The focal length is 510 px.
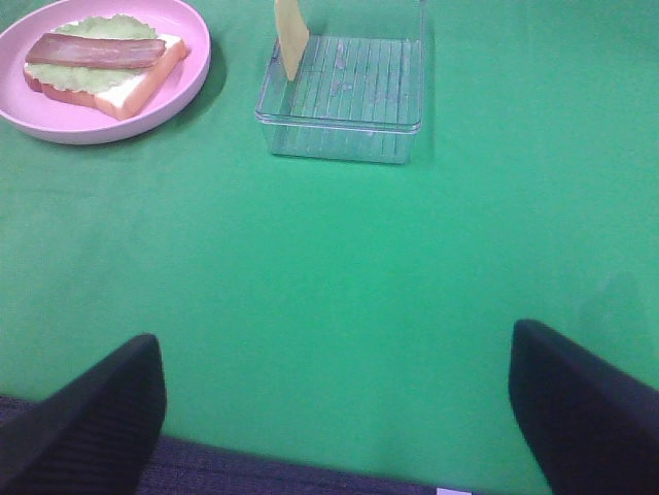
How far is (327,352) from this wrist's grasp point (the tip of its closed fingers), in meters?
0.231

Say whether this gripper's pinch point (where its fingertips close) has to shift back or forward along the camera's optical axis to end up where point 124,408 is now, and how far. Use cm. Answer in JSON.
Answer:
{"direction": "back", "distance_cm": 2.2}

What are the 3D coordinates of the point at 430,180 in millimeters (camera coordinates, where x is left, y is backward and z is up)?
(-84, -429, 40)

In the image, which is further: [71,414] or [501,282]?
[501,282]

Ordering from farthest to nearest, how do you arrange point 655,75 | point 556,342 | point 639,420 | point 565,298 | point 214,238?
point 655,75
point 214,238
point 565,298
point 556,342
point 639,420

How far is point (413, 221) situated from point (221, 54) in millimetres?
275

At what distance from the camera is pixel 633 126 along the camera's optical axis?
0.460m

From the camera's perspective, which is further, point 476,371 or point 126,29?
point 126,29

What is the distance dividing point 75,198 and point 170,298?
13.0 centimetres

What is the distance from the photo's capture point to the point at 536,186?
1.388 ft

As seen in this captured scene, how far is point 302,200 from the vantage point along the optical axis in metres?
0.419

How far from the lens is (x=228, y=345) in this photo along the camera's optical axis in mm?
350

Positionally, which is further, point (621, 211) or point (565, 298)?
point (621, 211)

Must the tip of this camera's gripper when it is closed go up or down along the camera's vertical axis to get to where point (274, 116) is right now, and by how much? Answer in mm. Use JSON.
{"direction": "up", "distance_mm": 121}

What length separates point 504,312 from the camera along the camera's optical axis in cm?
35.9

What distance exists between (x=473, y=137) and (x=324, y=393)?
10.19 inches

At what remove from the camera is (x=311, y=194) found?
422 millimetres

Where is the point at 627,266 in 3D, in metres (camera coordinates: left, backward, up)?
(-0.216, -0.378, -0.027)

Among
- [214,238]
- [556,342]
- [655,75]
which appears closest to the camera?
[556,342]

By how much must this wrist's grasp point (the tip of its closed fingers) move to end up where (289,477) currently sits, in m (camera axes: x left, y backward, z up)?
(0.024, -0.184, -0.114)

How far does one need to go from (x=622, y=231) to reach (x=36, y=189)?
46.7cm

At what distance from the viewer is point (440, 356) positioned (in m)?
0.342

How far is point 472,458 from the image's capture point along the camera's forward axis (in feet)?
1.009

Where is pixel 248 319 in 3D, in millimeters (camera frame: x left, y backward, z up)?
(57, -361, -63)

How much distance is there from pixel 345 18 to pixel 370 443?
1.427 feet

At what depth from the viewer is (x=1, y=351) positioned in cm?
35.1

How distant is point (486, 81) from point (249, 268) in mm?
294
